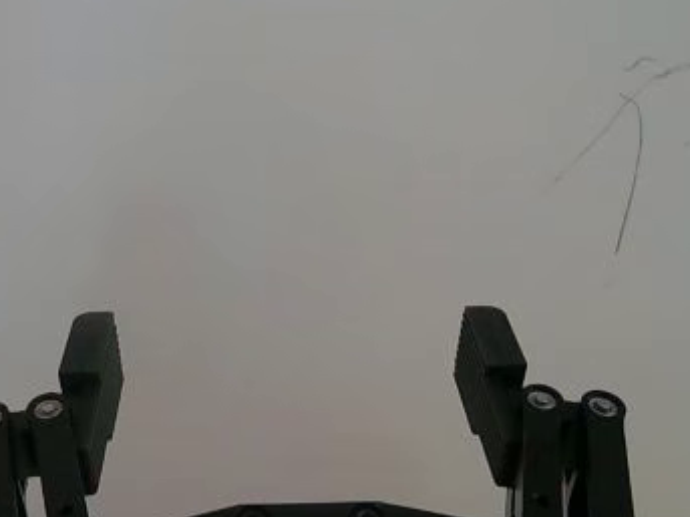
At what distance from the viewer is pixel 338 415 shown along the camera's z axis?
0.47 meters

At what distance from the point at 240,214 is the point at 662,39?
0.34 meters

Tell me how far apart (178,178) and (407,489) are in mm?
253

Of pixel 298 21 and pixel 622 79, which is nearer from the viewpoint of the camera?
pixel 298 21

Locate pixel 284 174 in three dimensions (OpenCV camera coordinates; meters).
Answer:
(-0.033, -0.045, 0.424)

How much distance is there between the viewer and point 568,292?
58.0 centimetres

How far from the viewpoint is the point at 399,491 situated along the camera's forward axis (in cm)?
50.3

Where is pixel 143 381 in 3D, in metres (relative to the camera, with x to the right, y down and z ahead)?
(-0.101, 0.061, 0.387)

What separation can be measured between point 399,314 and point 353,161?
10.3cm

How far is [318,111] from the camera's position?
0.43 meters

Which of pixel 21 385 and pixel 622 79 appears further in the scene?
pixel 622 79

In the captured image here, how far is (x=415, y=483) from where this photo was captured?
0.51 metres

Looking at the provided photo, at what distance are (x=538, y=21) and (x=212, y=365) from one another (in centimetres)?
29.1

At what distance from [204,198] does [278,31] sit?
3.70 inches

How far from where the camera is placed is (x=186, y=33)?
1.236 ft

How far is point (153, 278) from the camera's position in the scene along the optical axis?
1.269 feet

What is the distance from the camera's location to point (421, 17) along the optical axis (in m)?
0.46

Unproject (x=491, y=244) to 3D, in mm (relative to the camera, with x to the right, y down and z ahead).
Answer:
(94, -9, 529)

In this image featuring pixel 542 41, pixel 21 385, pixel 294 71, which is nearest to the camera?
pixel 21 385

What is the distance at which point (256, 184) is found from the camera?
1.360 feet

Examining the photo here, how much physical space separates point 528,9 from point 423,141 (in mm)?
109

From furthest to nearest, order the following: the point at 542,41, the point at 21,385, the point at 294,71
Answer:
1. the point at 542,41
2. the point at 294,71
3. the point at 21,385
